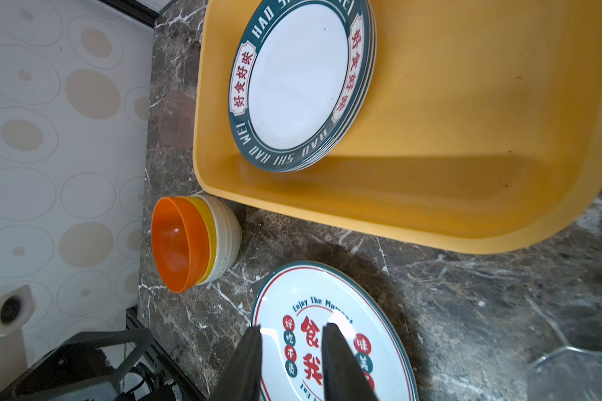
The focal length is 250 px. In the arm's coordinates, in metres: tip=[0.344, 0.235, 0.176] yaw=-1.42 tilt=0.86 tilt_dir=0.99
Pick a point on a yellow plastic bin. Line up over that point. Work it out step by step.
Yellow plastic bin: pixel (468, 163)
Spot straight below the gripper: (410, 267)
Gap right in the picture ≈ 0.047 m
Gap up in the picture ≈ 0.081 m
Picture right, in the arm's axes = (cos(yaw), sin(yaw)) = (cos(-1.42), sin(-1.42)) = (0.150, -0.989)
Picture up, in the arm's axes = (-sin(yaw), cos(yaw)) = (0.989, 0.150)
Move = gap right × picture right + gap up × picture up = 0.047 × (0.150, -0.989) + 0.081 × (0.989, 0.150) = (0.087, -0.034) m
Target = tip + move = (0.344, 0.235) + (0.087, -0.034) = (0.431, 0.201) m
Distance to move = √(0.087² + (-0.034)²) = 0.093 m
Lined up before moving (within 0.02 m)? 0.093 ≥ 0.02, so no
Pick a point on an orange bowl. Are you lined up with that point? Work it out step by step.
Orange bowl: pixel (169, 236)
Spot straight below the gripper: (410, 267)
Gap right in the picture ≈ -0.295 m
Gap up in the picture ≈ 0.015 m
Picture right, in the arm's axes = (cos(yaw), sin(yaw)) = (cos(-1.42), sin(-1.42)) = (0.150, -0.989)
Picture up, in the arm's axes = (-sin(yaw), cos(yaw)) = (0.989, 0.150)
Move = gap right × picture right + gap up × picture up = -0.295 × (0.150, -0.989) + 0.015 × (0.989, 0.150) = (-0.029, 0.294) m
Target = tip + move = (0.344, 0.235) + (-0.029, 0.294) = (0.315, 0.529) m
Distance to move = √((-0.029)² + 0.294²) = 0.295 m
Lined up (within 0.02 m)? 0.295 ≥ 0.02, so no
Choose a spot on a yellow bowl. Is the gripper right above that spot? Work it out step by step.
Yellow bowl: pixel (196, 201)
Spot straight below the gripper: (410, 267)
Gap right in the picture ≈ -0.230 m
Gap up in the picture ≈ 0.060 m
Picture right, in the arm's axes = (cos(yaw), sin(yaw)) = (cos(-1.42), sin(-1.42)) = (0.150, -0.989)
Picture up, in the arm's axes = (-sin(yaw), cos(yaw)) = (0.989, 0.150)
Move = gap right × picture right + gap up × picture up = -0.230 × (0.150, -0.989) + 0.060 × (0.989, 0.150) = (0.025, 0.236) m
Target = tip + move = (0.344, 0.235) + (0.025, 0.236) = (0.369, 0.471) m
Distance to move = √(0.025² + 0.236²) = 0.237 m
Lined up (within 0.02 m)? 0.237 ≥ 0.02, so no
